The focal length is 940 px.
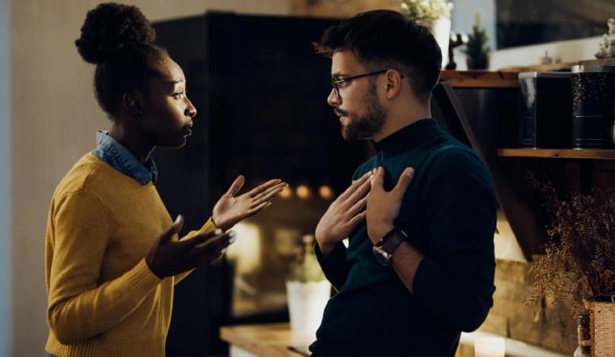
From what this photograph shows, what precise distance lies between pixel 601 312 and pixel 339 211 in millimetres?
793

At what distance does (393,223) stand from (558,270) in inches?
33.9

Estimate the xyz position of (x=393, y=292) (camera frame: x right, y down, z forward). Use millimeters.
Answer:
(162, 215, 1775)

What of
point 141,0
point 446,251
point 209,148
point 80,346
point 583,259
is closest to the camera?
point 446,251

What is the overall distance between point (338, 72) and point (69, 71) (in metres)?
2.51

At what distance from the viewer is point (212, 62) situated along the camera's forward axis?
11.5 ft

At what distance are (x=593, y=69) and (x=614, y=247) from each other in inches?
17.5

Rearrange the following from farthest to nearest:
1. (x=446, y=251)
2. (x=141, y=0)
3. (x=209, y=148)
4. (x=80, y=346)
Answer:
(x=141, y=0), (x=209, y=148), (x=80, y=346), (x=446, y=251)

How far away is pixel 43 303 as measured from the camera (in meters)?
4.09

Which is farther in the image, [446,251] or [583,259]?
[583,259]

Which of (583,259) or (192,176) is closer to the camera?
(583,259)

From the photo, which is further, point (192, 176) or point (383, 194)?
point (192, 176)

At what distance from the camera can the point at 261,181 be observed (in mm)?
3635

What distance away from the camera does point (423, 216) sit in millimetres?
1744

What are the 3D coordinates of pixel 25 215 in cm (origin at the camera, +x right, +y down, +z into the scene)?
(-122, 16, 405)

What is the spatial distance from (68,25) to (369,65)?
2.60 meters

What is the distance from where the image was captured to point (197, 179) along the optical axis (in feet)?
11.7

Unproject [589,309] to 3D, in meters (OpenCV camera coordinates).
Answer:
(0.69, 0.32, 2.30)

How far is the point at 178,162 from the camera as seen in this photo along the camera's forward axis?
3.63m

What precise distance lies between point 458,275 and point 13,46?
294 cm

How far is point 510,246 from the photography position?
2.84m

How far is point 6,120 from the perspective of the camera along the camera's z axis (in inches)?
159

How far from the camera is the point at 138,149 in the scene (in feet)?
6.77
